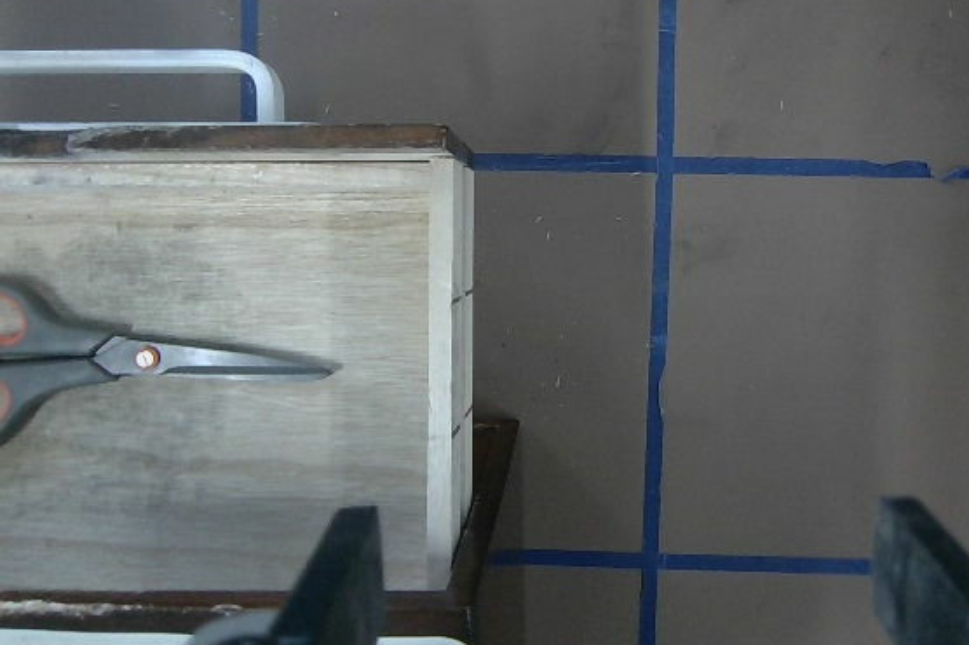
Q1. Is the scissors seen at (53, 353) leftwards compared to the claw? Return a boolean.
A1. True

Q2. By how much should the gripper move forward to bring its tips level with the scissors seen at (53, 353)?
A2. Around 19 cm.

